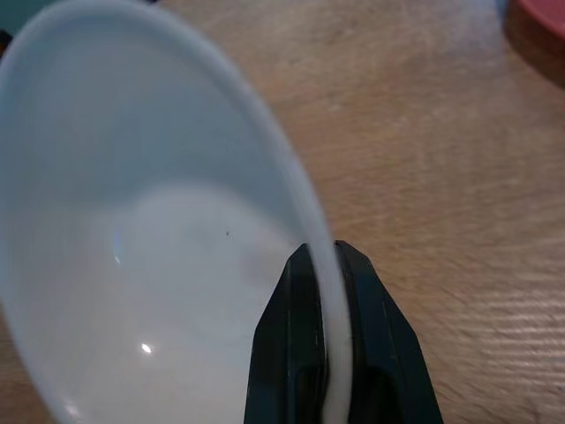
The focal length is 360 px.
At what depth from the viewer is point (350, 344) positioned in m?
0.07

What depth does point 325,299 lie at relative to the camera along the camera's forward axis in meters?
0.07

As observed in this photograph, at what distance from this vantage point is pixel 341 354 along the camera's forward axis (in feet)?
0.21
